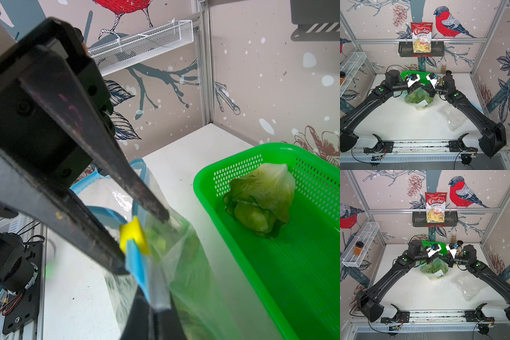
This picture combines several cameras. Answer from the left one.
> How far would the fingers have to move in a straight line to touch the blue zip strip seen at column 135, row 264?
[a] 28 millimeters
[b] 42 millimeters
a
